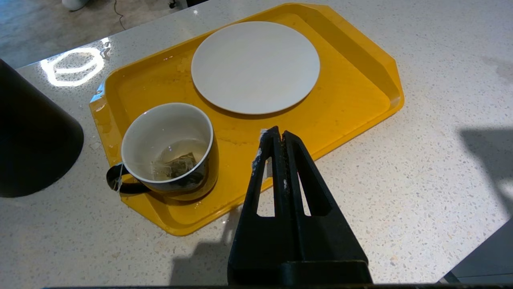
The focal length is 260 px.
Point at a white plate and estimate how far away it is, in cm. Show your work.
Pixel: (255, 66)
Edge pixels: (190, 68), (320, 68)
Size in pixels = 320 - 190 = 130 px
Actual size ≈ 20.2 cm
Distance from the camera = focal length · actual size / size in pixels = 260 · 20.2 / 130 = 40.4 cm
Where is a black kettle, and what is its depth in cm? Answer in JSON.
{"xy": [33, 136], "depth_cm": 30.0}
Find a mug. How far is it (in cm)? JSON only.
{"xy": [170, 151], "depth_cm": 31.5}
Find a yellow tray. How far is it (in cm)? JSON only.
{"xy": [353, 100], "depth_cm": 40.1}
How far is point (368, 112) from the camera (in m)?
0.388
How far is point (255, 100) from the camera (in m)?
0.389
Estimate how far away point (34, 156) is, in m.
0.306
